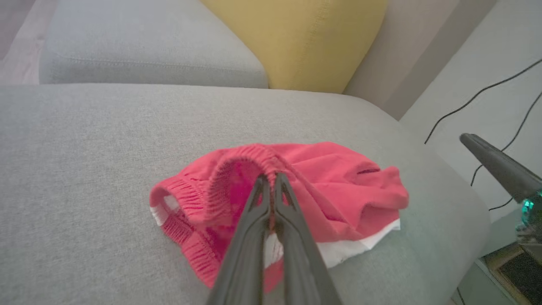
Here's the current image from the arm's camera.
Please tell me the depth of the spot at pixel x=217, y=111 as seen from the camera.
The camera is separated from the spot at pixel x=217, y=111 by 33.7 centimeters.
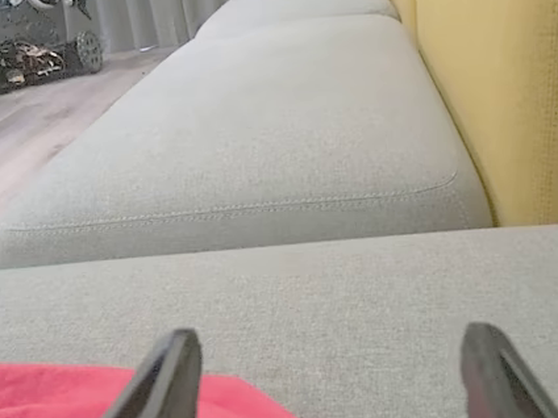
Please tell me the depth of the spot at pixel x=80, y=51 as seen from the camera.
The camera is separated from the spot at pixel x=80, y=51 by 347.2 centimeters.
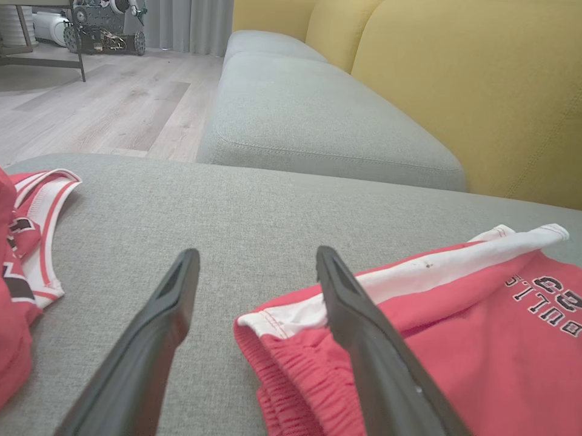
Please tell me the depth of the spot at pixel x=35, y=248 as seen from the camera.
The camera is separated from the spot at pixel x=35, y=248 by 19.6 centimeters.
